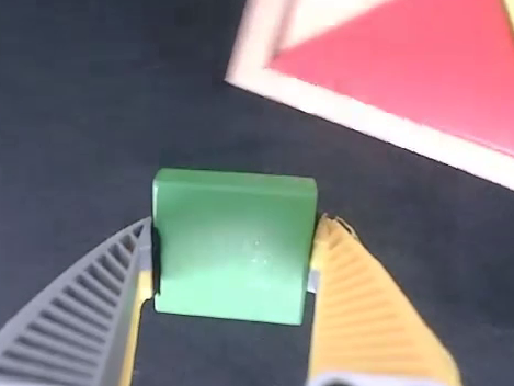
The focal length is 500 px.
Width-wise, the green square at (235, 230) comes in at 4 cm.
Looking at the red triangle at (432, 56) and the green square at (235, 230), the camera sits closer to the green square.
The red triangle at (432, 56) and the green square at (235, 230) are 8 cm apart.
